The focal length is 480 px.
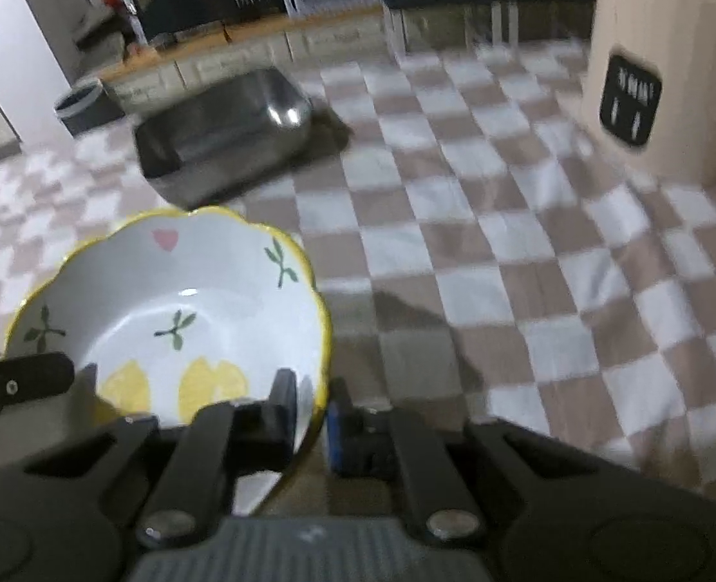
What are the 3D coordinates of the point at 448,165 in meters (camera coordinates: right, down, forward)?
(0.066, -0.089, 0.333)

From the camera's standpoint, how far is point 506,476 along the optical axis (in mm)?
69

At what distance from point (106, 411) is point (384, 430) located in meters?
0.14

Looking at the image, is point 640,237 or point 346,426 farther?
point 640,237

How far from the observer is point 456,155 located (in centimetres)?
33.9

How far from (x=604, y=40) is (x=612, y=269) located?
0.16 metres

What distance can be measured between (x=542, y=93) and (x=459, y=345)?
0.26 metres

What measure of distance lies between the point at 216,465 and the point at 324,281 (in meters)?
0.22

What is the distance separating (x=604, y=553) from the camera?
0.159 feet

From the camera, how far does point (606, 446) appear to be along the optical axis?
0.20 meters

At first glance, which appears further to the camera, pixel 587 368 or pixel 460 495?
pixel 587 368

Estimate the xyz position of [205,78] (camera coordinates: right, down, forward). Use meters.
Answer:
(-0.650, -0.921, 1.851)

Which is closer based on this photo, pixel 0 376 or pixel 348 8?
pixel 0 376

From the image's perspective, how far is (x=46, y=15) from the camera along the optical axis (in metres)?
1.49

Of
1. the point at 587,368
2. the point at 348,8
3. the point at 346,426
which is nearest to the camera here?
the point at 346,426

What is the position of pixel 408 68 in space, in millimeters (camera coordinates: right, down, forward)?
(51, -210, 418)

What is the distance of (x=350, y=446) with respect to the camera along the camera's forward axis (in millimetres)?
93

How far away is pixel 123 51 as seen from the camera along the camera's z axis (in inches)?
70.31

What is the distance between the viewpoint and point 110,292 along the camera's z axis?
0.19m

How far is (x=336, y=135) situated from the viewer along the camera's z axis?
1.212ft

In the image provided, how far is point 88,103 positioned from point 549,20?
76.95 inches

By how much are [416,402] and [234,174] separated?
210mm

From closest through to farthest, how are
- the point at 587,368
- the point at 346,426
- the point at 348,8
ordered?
the point at 346,426 → the point at 587,368 → the point at 348,8
